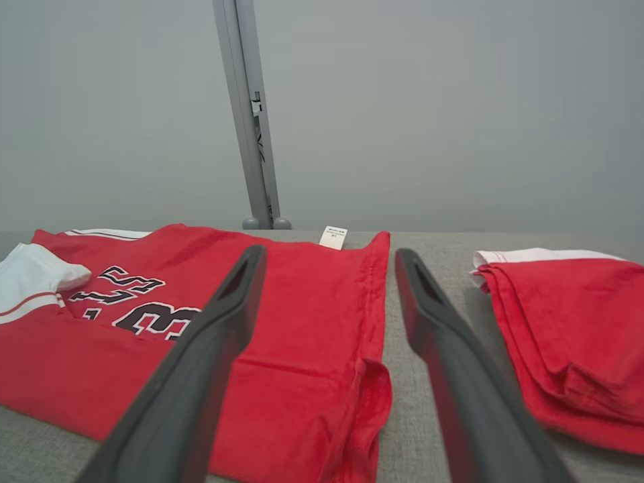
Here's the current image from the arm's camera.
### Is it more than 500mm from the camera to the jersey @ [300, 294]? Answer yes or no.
No.

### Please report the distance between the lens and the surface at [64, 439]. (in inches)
Close to 7.6in.

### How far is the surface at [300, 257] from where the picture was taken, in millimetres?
The camera is 343mm from the surface at [300, 257].

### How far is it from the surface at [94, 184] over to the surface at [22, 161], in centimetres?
I'd say 18.1cm.

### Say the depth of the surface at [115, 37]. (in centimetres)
Approximately 58.5cm.

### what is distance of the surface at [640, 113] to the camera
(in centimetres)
Its depth is about 51.5cm.

